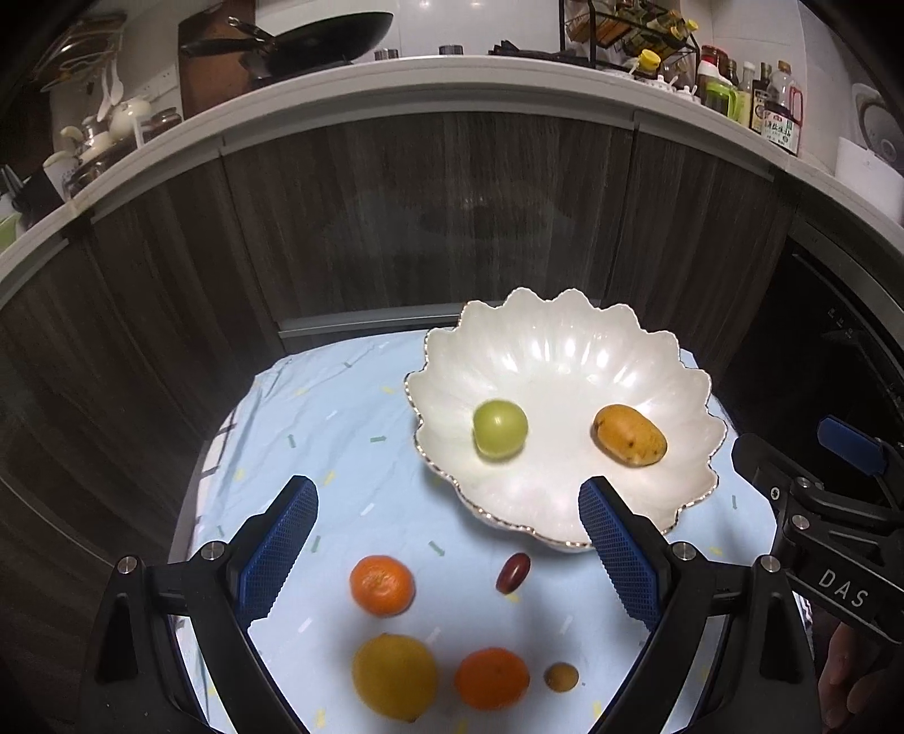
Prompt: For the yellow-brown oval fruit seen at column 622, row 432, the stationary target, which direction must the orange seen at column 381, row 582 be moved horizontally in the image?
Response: right

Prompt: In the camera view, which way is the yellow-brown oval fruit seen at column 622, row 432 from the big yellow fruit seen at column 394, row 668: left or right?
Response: right

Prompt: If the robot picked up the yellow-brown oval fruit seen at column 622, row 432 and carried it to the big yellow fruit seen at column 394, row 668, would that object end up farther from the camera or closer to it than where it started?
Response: closer

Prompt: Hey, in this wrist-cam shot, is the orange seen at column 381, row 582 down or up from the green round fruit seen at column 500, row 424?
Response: down

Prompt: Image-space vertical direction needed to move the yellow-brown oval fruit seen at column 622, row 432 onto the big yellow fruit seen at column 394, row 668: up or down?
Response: down

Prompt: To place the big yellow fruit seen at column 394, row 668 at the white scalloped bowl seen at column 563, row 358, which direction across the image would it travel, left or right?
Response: right

